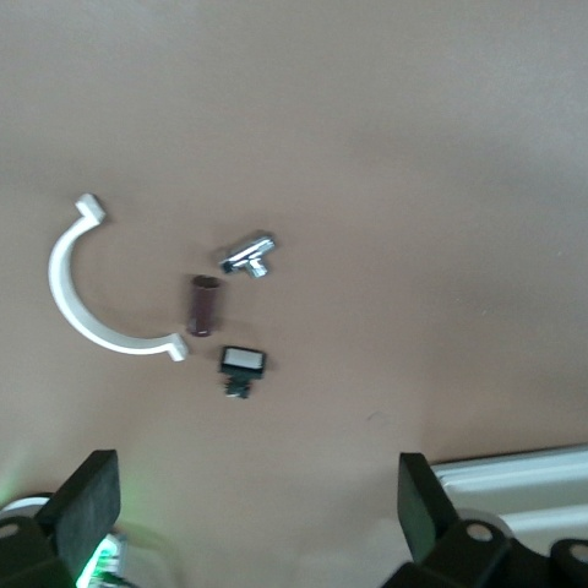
the small chrome metal fitting at (249, 256) left-right offset from the jaws: left: 0.029 meters
the short brown cylinder at (201, 305) or the white curved plastic clip at (63, 288) nearest fingertips: the short brown cylinder
the small chrome metal fitting at (249, 256) ahead of fingertips along the approach axis: 0.323 meters
wrist frame vert delta from the gripper axis to the small chrome metal fitting at (249, 256): up: 0.077 meters
